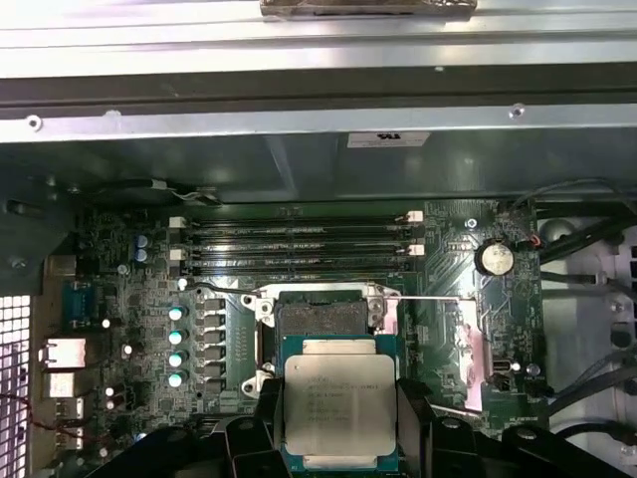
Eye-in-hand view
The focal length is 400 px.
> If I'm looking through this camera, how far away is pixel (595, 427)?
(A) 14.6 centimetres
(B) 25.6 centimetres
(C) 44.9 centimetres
B
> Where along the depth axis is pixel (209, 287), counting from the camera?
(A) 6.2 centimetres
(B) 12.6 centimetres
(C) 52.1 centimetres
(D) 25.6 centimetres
D
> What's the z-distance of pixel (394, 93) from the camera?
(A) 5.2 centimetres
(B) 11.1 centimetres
B
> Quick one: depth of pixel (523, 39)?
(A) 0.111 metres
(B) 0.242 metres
A
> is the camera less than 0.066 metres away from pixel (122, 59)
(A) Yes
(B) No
B
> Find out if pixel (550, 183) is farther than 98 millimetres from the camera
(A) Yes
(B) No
A
